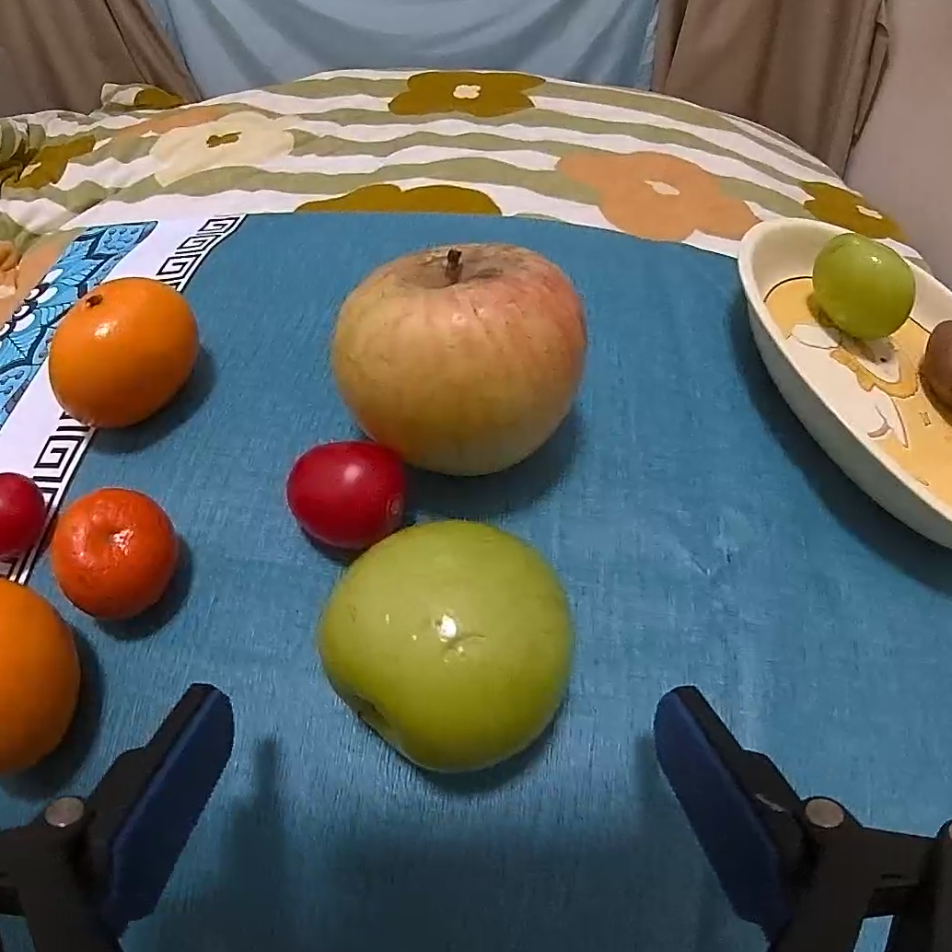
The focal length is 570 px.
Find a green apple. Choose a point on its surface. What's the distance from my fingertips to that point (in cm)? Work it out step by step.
Where the fingertips would meet: pixel (444, 697), depth ≈ 12.9 cm
Green apple: pixel (446, 644), depth ≈ 10.3 cm
Ahead = object depth − fingertip depth = 10.3 − 12.9 = -2.6 cm
Right of the fingertips ≈ 0.0 cm
Down from the fingertips ≈ -1.8 cm
Total distance = √(ahead² + right² + down²) = √((-2.6)² + 0.0² + (-1.8)²) = 3.2 cm
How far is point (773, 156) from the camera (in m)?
0.725
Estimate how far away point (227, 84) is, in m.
1.079
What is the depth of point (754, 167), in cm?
68.7
